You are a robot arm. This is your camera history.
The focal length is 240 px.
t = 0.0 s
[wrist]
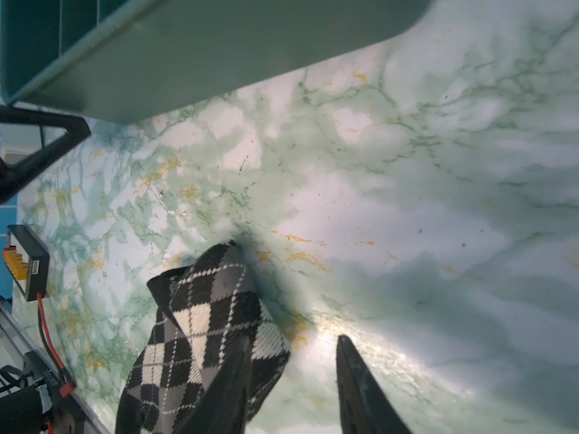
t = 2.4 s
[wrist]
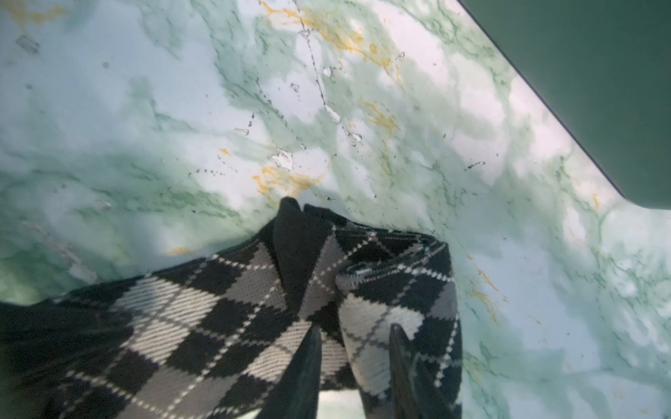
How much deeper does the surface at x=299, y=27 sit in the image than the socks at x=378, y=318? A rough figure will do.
The range offset of the surface at x=299, y=27 beyond the socks at x=378, y=318 is 3 cm.
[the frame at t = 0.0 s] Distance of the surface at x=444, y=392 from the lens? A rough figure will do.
Looking through the camera, the surface at x=444, y=392 is about 11 cm away.
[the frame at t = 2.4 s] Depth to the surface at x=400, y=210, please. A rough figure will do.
The surface at x=400, y=210 has a depth from the camera of 13 cm.
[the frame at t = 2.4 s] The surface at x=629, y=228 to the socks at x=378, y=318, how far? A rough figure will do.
From the surface at x=629, y=228 to the socks at x=378, y=318 it is 19 cm.
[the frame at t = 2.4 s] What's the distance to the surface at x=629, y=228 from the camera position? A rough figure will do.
By my estimate, the surface at x=629, y=228 is 16 cm from the camera.
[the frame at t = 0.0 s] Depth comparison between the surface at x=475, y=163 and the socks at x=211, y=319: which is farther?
Ranking the surface at x=475, y=163 and the socks at x=211, y=319 by depth, the farther comes out as the socks at x=211, y=319.
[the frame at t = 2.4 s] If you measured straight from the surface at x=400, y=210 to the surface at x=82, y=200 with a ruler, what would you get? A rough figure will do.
The direct distance between the surface at x=400, y=210 and the surface at x=82, y=200 works out to 16 cm.
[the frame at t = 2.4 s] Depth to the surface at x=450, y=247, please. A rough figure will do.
Measured from the camera, the surface at x=450, y=247 is 14 cm away.
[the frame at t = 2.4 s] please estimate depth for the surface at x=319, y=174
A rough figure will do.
The camera's distance to the surface at x=319, y=174 comes out to 13 cm.
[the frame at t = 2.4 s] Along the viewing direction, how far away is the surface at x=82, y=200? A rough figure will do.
Relative to the camera, the surface at x=82, y=200 sits at a depth of 11 cm.
